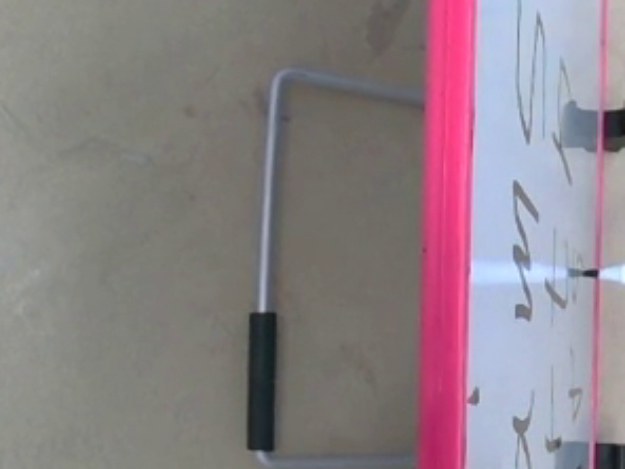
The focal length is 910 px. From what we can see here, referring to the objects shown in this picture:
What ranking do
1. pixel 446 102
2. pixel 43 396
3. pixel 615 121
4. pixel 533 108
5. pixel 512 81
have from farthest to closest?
1. pixel 615 121
2. pixel 43 396
3. pixel 533 108
4. pixel 512 81
5. pixel 446 102

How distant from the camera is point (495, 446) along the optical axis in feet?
0.445

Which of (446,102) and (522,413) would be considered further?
(522,413)

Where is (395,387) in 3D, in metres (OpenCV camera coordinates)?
(0.035, 0.064, 0.377)

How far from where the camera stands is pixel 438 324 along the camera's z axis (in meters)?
0.117

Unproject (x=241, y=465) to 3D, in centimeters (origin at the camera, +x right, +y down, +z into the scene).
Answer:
(-2.6, 8.9, 35.4)

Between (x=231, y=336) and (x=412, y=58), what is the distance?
0.459 feet

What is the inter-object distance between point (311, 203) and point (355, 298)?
0.042m

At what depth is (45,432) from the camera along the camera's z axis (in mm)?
334

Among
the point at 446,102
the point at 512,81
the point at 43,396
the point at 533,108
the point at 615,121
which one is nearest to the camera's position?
the point at 446,102

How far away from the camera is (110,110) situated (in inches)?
13.89

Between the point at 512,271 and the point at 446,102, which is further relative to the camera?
the point at 512,271

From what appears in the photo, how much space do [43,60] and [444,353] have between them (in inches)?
10.46

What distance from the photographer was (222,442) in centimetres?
35.3

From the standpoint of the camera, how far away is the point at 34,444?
13.08 inches

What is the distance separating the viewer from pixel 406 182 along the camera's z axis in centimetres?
38.8

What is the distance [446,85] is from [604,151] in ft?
1.080

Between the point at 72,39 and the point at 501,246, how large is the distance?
0.246 meters

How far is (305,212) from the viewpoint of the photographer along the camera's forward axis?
1.222 feet

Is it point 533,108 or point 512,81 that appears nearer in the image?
point 512,81

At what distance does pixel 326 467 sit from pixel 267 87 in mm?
151

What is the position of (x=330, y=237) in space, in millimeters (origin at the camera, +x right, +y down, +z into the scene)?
(9, 2, 375)

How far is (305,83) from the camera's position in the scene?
1.240ft
